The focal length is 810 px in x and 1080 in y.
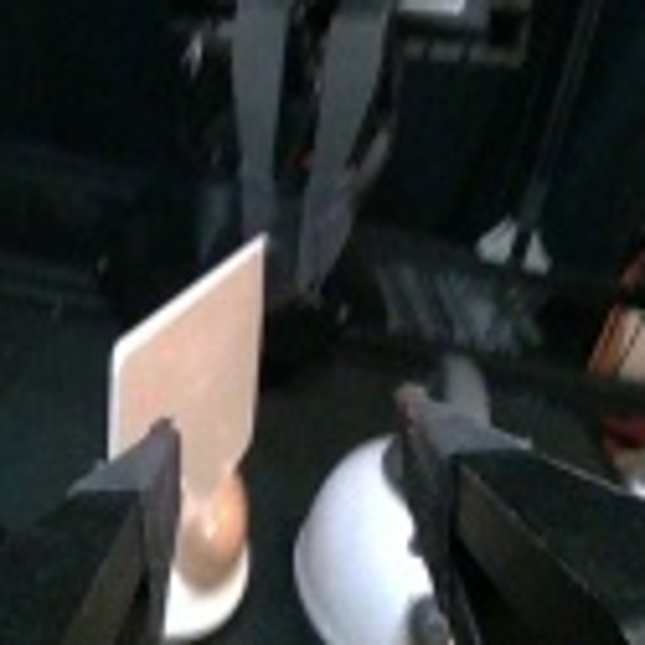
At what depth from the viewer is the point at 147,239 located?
665mm

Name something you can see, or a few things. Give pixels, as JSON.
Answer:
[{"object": "pale blade", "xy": [198, 415]}]

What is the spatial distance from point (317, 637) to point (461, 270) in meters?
0.547

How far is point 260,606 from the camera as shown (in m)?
0.469

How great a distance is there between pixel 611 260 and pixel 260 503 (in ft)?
1.941

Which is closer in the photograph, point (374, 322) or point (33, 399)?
point (33, 399)

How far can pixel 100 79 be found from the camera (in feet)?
2.836

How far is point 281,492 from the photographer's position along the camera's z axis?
54.9 centimetres

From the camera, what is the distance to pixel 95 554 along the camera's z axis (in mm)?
94

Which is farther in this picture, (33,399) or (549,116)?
(549,116)

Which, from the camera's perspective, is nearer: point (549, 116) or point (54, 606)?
point (54, 606)

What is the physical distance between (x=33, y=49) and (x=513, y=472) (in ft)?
2.762

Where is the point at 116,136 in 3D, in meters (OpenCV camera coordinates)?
(-0.233, -0.157, 0.886)

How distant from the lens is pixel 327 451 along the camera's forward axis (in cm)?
60.7

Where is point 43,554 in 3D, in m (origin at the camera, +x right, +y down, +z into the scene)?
(-0.033, 0.021, 0.094)

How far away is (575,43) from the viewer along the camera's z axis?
0.887 meters

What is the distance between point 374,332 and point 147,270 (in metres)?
0.219

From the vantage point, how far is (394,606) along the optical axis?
0.436 meters
